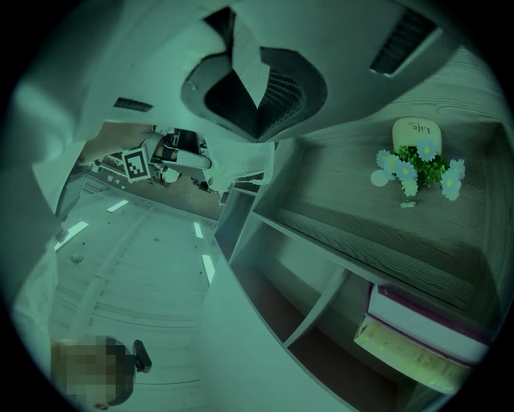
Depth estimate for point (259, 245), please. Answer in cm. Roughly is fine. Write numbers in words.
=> Forty-seven centimetres.
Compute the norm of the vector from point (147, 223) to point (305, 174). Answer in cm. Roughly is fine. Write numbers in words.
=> Four hundred fifty-seven centimetres.
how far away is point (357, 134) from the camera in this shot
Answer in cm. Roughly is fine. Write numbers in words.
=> Twenty-seven centimetres.
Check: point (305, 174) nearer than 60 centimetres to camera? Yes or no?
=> Yes.
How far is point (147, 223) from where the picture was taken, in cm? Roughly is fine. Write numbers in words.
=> Three hundred nine centimetres.
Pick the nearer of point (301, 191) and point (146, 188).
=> Point (301, 191).
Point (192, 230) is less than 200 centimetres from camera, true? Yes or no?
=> No.
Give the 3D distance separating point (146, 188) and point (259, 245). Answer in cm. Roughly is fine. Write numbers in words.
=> Five hundred seventy-two centimetres.
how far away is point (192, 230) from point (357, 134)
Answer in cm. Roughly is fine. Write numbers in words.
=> Four hundred eighty-eight centimetres.
